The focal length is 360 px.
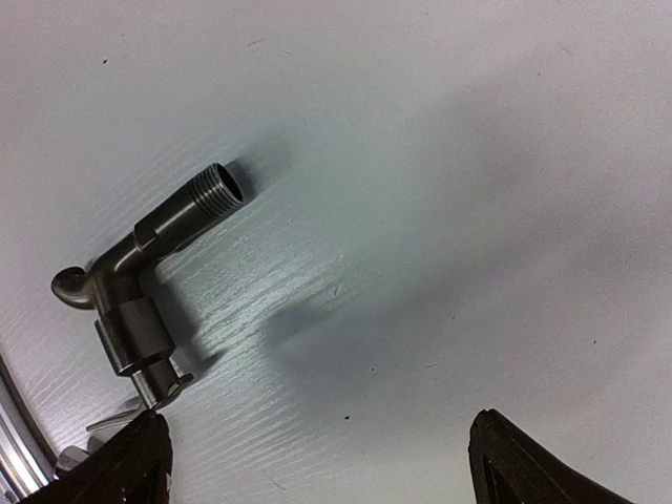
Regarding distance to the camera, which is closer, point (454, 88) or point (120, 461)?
point (120, 461)

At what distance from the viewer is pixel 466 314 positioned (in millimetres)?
137

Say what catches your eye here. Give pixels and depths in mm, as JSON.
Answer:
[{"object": "dark faucet", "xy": [121, 265], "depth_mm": 133}]

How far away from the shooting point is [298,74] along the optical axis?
0.457 feet

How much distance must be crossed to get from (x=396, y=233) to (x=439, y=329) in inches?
1.66

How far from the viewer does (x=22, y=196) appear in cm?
15.9

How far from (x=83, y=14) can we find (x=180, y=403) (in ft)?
0.75

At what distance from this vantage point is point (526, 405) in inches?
5.34

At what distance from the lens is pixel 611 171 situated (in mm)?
126

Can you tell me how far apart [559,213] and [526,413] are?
0.293 ft

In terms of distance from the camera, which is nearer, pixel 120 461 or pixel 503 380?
pixel 120 461

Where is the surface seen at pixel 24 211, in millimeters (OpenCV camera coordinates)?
(-178, -24, 159)

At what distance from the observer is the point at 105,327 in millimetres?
125

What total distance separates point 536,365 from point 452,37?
14.7 cm

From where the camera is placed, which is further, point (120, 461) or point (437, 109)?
point (437, 109)

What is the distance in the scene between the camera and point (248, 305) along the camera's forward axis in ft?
0.48

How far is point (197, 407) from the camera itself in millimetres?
151

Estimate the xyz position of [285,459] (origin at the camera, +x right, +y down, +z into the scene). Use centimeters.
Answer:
(-2.0, 9.6, 14.8)
